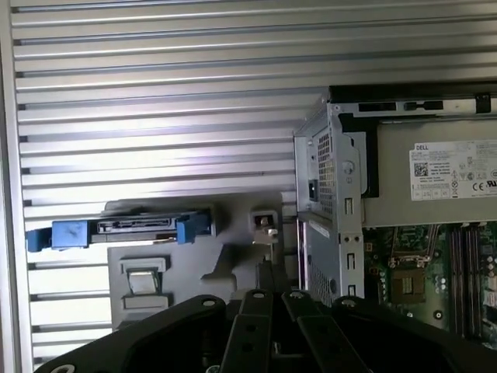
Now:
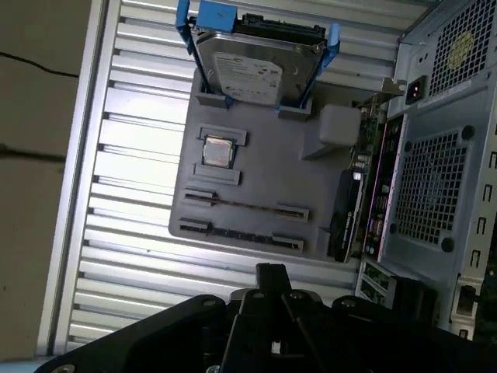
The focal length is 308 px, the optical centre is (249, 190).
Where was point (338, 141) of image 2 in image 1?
hidden
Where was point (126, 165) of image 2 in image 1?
[61, 309]
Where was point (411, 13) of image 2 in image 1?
[300, 103]
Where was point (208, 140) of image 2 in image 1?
[131, 274]
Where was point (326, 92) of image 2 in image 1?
[234, 198]
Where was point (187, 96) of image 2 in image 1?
hidden
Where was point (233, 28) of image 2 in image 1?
[88, 241]
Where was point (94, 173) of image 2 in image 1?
[32, 324]
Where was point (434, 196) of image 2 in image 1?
hidden
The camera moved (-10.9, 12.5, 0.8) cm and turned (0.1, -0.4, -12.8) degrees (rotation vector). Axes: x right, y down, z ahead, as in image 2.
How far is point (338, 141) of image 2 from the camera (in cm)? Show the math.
Same point in image 1: hidden, so can't triangulate
Depth by eye ≈ 22.9 cm
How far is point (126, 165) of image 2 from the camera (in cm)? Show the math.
Same point in image 1: (61, 309)
Lens distortion: small
Corrected for the turn = (61, 309) rotated by (-0.1, 0.4, 12.8) degrees = (42, 265)
Parallax in y = 265 − 165 = 100 px
Pixels from centre = 265 − 190 = 75 px
Depth = (focal length × move down − pixels from centre × move ahead) / parallax = (308 × 12.5 − 75 × 0.8) / 100 = (3850 − 60) / 100 = 3790 / 100 = 37.9 cm
